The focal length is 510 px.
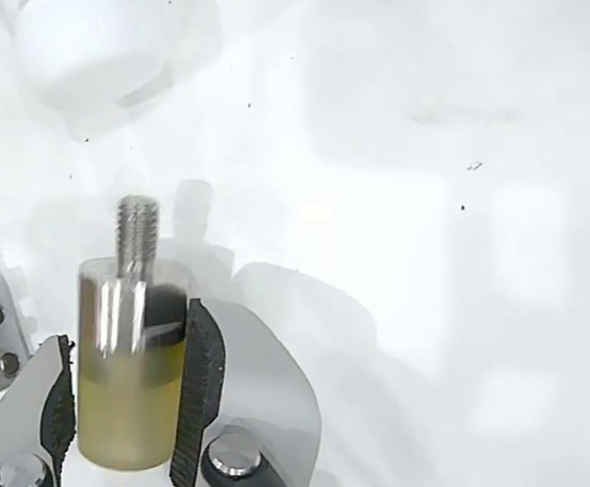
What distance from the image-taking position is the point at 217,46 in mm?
124

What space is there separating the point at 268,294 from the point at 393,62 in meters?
0.06

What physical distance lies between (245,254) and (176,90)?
0.04 m

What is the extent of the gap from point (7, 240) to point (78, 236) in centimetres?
2.4

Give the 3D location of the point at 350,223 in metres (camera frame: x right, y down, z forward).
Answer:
(0.011, -0.004, 0.123)

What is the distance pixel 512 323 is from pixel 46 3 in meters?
0.11

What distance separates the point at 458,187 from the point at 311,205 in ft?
0.10

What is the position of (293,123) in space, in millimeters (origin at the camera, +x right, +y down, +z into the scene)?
(-2, -27, 123)

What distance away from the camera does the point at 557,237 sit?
11.8 cm

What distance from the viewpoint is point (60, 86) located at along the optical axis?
9.7 cm

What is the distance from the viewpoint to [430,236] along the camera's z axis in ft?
0.40

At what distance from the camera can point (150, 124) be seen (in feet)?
0.42

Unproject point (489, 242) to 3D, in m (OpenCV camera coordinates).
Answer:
(0.039, 0.000, 0.120)

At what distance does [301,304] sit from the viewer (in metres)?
0.13

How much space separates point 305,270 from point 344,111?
0.04m

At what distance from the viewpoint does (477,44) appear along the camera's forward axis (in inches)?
4.64

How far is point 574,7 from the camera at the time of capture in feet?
0.38

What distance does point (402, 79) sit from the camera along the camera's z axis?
12.0 centimetres
